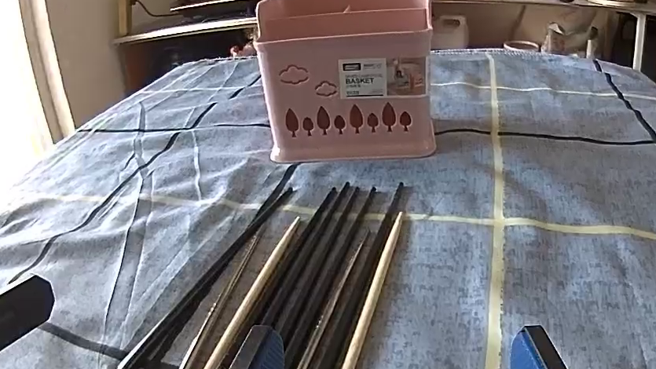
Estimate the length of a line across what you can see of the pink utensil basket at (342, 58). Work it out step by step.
Real size: about 13.8 cm
Edges: (261, 77), (427, 70)
Apparent size = sqrt((427 - 261)^2 + (77 - 70)^2) = 166 px
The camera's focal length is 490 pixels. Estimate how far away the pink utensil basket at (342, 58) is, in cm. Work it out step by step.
Depth = focal length * real size / apparent size = 490 * 13.8 / 166 = 40.7 cm
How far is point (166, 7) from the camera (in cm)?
167.3
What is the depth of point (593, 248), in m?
0.29
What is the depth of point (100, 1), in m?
1.33
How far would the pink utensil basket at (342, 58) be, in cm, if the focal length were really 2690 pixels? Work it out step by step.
Depth = focal length * real size / apparent size = 2690 * 13.8 / 166 = 223.6 cm
